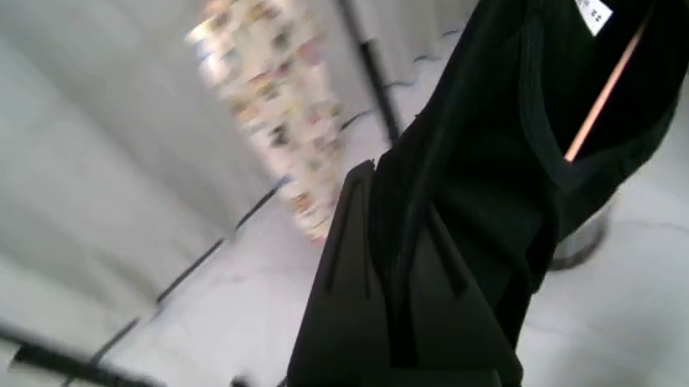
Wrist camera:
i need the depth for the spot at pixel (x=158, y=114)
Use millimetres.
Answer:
1238 millimetres
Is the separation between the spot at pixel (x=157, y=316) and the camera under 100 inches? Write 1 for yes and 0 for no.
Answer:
1
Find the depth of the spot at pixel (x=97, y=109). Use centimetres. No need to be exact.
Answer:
111 centimetres
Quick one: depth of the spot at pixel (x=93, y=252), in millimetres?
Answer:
1303 millimetres
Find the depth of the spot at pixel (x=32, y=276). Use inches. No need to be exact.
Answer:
46 inches
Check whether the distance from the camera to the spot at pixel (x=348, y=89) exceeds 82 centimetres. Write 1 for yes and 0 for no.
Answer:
1
